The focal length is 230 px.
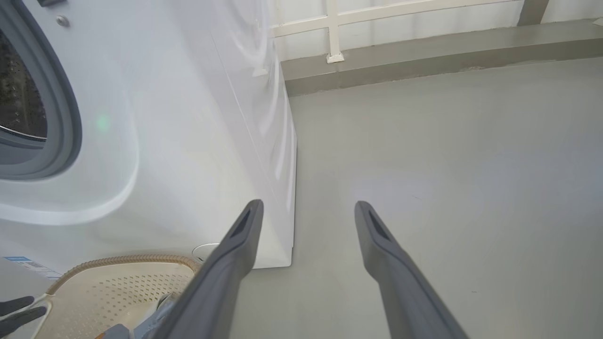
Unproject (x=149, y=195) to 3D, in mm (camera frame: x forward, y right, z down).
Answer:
(274, -181, 30)

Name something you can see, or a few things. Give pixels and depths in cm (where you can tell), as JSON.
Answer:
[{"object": "white railing", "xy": [333, 28], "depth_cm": 83.4}, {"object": "blue label sticker", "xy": [19, 259]}, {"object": "low kerb", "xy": [423, 61], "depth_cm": 85.2}, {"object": "grey gasket", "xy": [66, 117], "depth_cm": 21.9}]

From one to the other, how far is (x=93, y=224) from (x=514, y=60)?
4.240 feet

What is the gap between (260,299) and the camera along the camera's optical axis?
401mm

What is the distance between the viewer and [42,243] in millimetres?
362

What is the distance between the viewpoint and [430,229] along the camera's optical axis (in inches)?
17.28

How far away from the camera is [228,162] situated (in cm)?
23.4

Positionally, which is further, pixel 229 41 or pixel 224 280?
pixel 229 41

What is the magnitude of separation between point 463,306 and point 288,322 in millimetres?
269

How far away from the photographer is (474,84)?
0.793m

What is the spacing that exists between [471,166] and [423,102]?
316 millimetres

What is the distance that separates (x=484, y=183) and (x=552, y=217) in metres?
0.125

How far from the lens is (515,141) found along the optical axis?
56.3 centimetres

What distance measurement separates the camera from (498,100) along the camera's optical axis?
701 mm

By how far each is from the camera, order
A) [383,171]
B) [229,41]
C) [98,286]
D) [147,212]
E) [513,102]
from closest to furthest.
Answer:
[229,41] → [147,212] → [98,286] → [383,171] → [513,102]

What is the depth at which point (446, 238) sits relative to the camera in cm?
42.1

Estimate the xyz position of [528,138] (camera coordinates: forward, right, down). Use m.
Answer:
(0.562, 0.574, -0.080)

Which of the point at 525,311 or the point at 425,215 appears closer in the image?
the point at 525,311
